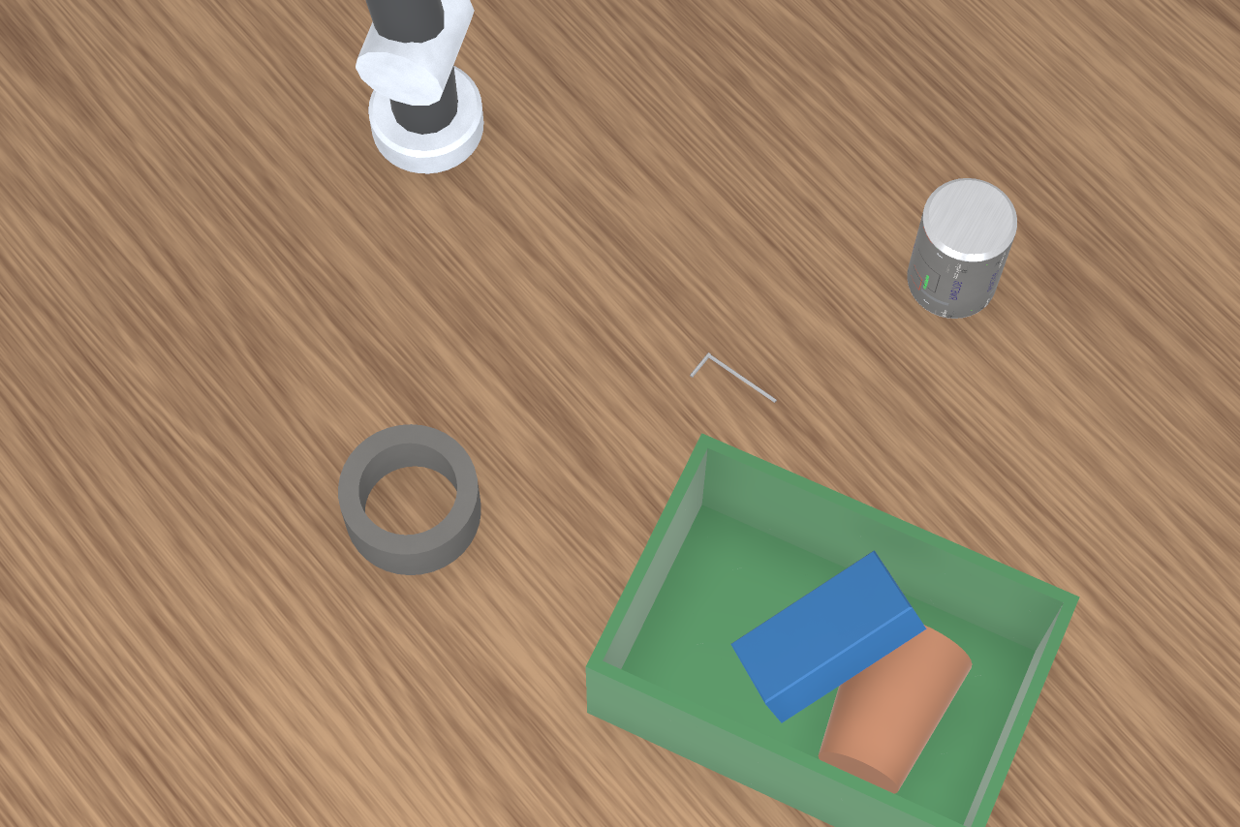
Distance of the hex key located at (732, 372) from the lens? Use metres. A rough figure will do. Leave out the unit.
Answer: 1.8
please estimate depth for the spot at (823, 703)
Use metres. A rough figure will do. Leave out the unit.
Answer: 1.7
From the hex key located at (732, 372), how far is the spot at (913, 45)? Use metres. A rough figure will do. Leave out the unit.
Answer: 0.4
please estimate depth for the spot at (515, 768)
Use metres. A rough figure will do. Leave out the unit.
Answer: 1.7
